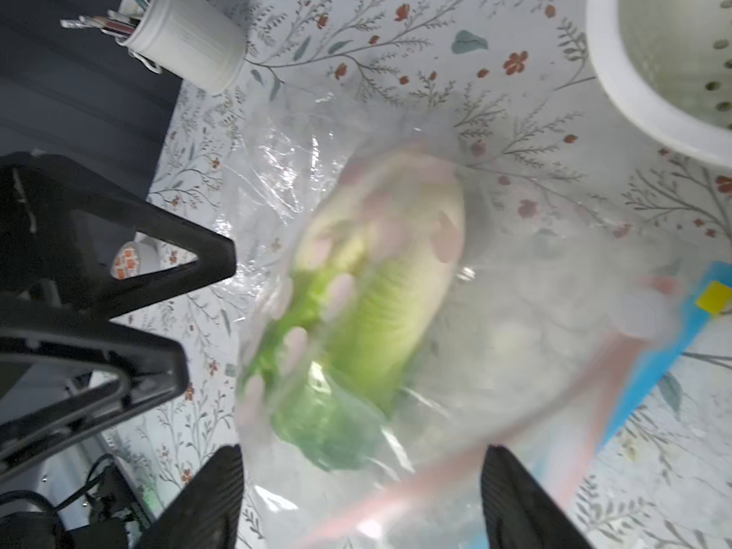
Is the part of the white basket seen at (710, 53) lost if only the right half of the frame is kept?
No.

If a hand at the photo's centre reaches for the white basket seen at (710, 53), does it go left or right?
Right.

